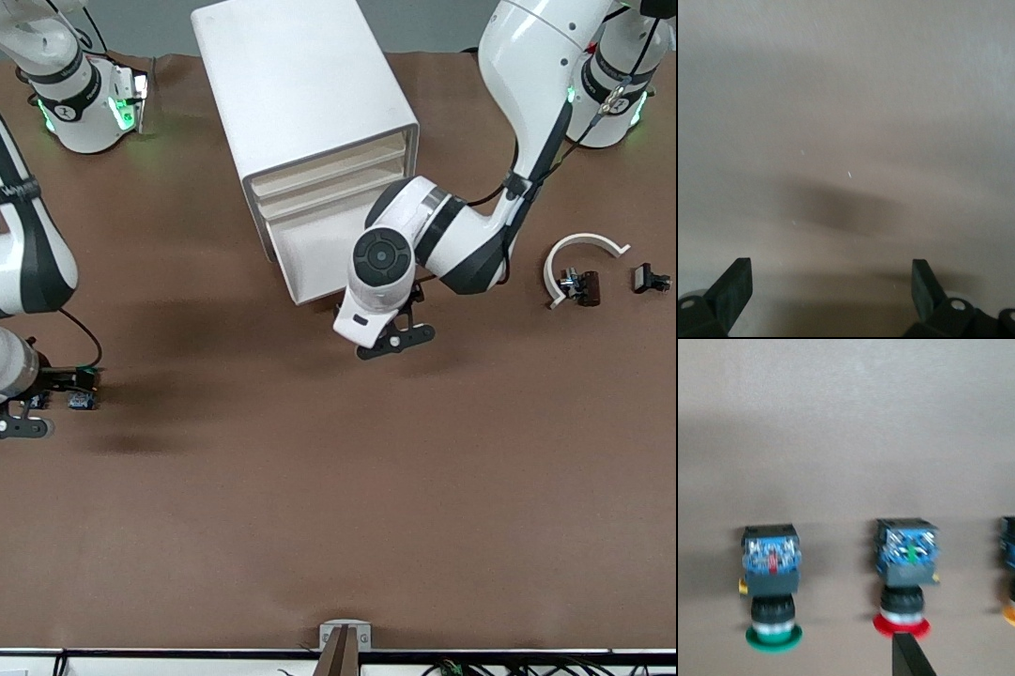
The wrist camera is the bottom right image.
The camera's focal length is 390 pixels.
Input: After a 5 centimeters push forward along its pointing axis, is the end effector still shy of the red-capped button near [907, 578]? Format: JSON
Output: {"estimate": true}
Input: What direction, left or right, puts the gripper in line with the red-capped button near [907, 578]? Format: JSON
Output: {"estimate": "right"}
